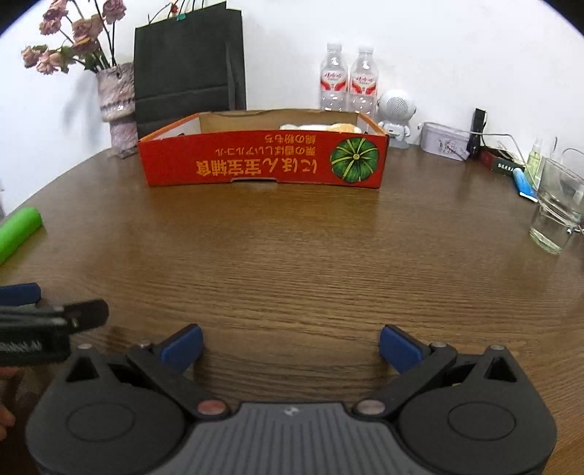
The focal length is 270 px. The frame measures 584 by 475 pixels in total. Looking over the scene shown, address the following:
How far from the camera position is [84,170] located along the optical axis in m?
0.472

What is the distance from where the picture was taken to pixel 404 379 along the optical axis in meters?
0.067

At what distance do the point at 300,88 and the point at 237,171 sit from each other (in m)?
0.372

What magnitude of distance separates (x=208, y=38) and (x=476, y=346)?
63.5cm

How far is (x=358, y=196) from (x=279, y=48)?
460mm

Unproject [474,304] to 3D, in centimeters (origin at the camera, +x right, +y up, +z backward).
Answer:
(13.6, -3.3, -17.1)

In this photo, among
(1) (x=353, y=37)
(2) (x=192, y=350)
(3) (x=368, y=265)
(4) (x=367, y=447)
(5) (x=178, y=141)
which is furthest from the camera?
(1) (x=353, y=37)

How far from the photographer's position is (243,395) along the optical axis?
125mm

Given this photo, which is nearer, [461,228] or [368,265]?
[368,265]

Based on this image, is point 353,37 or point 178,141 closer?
point 178,141

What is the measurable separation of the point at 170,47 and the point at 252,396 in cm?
64.3

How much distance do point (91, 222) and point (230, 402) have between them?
0.960 feet

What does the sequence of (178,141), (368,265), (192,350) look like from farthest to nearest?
(178,141)
(368,265)
(192,350)

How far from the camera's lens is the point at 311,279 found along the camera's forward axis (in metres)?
0.194

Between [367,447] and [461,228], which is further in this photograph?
[461,228]

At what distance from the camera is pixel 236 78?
1.616 ft

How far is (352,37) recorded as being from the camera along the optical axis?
0.441 meters

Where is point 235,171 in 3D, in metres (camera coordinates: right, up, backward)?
(-0.073, 0.112, -0.320)

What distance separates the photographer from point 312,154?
0.299 metres

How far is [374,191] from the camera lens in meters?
0.319

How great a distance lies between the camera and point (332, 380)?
0.133 m

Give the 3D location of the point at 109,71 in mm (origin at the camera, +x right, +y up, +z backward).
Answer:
(-443, 454, -410)

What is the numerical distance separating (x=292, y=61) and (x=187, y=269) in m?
0.556
